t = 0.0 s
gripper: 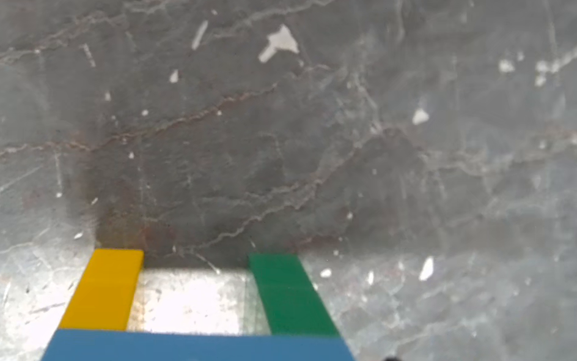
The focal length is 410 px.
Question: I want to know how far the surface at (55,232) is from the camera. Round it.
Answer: 11 centimeters

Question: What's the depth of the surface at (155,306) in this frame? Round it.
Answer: 13 centimeters

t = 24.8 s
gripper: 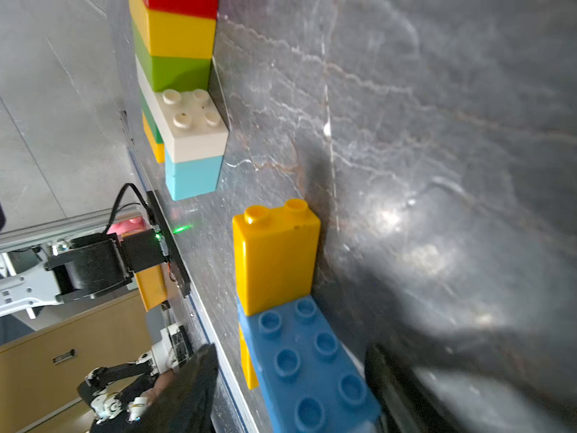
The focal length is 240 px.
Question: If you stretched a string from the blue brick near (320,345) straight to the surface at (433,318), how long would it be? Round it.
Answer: 4 centimeters

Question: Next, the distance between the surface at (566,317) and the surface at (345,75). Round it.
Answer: 7 centimeters

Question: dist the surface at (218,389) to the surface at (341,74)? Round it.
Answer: 57 centimeters

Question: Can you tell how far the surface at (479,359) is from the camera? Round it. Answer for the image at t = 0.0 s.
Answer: 16 centimeters

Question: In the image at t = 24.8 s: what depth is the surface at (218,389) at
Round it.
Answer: 49 centimeters

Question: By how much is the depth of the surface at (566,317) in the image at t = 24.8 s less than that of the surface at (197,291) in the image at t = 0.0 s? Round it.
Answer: 8 centimeters

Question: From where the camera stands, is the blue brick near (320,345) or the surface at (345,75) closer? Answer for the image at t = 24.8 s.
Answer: the surface at (345,75)

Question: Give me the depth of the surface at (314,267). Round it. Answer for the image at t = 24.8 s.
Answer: 11 centimeters

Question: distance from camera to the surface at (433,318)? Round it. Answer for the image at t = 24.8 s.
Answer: 7 centimeters

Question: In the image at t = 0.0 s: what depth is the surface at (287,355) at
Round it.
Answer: 9 centimeters

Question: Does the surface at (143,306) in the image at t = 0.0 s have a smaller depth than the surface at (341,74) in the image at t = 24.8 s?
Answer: no

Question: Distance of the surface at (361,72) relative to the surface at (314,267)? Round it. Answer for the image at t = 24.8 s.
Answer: 7 centimeters

